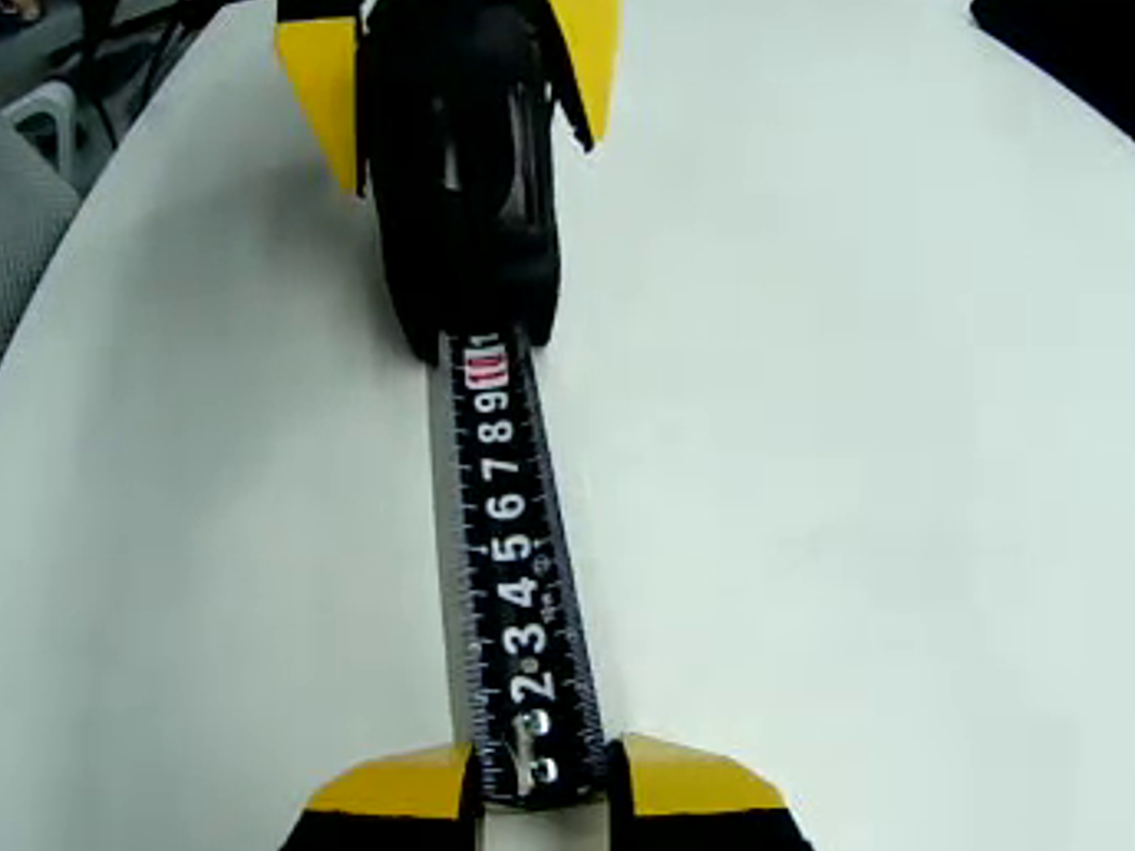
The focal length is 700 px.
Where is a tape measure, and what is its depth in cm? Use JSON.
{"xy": [532, 704], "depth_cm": 12.3}
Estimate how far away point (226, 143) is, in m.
0.279
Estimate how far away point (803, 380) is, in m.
0.178
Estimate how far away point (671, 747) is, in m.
0.097
